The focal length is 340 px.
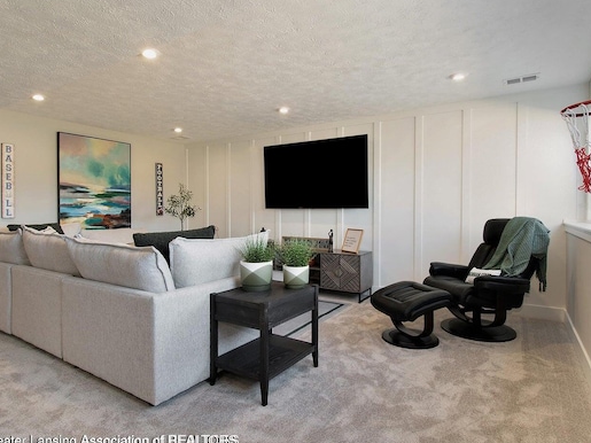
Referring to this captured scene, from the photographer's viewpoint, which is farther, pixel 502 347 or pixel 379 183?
pixel 379 183

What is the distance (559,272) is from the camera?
11.5ft

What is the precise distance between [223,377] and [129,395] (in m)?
0.57

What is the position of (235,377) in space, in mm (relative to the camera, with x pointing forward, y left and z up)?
(2387, 408, -1080)

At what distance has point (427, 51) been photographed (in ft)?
8.65

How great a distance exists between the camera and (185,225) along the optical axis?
6.59 meters

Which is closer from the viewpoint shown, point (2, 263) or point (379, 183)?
point (2, 263)

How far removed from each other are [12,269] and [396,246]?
4.09 metres

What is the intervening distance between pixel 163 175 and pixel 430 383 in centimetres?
560

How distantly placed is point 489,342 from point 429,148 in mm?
2362

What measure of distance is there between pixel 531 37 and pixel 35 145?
572 centimetres

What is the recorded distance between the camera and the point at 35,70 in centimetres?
226

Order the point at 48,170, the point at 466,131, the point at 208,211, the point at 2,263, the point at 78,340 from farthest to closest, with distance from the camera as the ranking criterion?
the point at 208,211 → the point at 48,170 → the point at 466,131 → the point at 2,263 → the point at 78,340

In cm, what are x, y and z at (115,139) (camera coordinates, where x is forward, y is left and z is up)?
(556, 287, 131)

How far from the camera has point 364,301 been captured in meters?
4.37

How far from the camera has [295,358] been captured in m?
2.29

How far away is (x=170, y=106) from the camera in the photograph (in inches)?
165

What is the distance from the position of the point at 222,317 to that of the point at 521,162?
354 cm

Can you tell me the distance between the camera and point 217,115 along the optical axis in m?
4.60

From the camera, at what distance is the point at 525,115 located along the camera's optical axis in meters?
3.60

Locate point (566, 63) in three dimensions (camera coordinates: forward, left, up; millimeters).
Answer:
(2847, -2389, 1389)

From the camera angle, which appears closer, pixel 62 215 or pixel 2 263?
pixel 2 263

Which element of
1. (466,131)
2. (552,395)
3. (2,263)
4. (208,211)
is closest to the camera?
(552,395)
